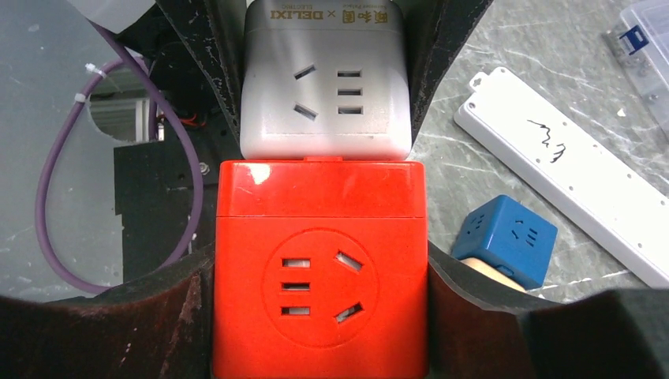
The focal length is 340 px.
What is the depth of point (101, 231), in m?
0.297
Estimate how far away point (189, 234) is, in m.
0.298
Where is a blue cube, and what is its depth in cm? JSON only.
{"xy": [507, 236], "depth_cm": 28.2}
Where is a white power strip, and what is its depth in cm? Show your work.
Position in the image: (616, 207)
Edges: (553, 203), (601, 146)
Apparent size = sqrt((601 - 553)^2 + (203 - 146)^2) = 75 px
Physical size: about 8.0 cm
Distance from the camera = focal length * physical size / apparent size = 340 * 8.0 / 75 = 36.3 cm
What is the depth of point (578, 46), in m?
0.436
